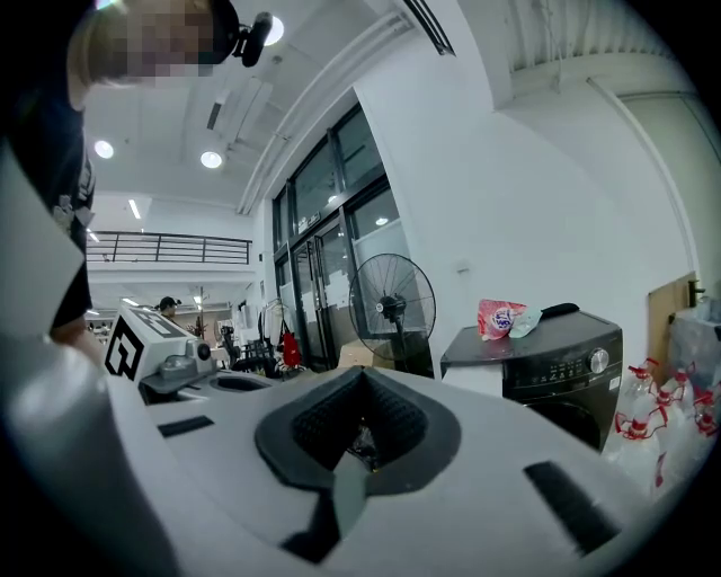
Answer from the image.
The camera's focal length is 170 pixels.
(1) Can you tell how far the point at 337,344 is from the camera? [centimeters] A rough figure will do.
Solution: 257 centimeters
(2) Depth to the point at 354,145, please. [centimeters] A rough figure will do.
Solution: 253 centimeters
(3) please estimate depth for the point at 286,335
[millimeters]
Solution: 2886 millimeters
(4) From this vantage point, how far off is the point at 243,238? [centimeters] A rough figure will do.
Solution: 456 centimeters
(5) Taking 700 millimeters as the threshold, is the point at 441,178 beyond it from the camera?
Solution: yes
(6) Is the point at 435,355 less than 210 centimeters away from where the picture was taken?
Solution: yes
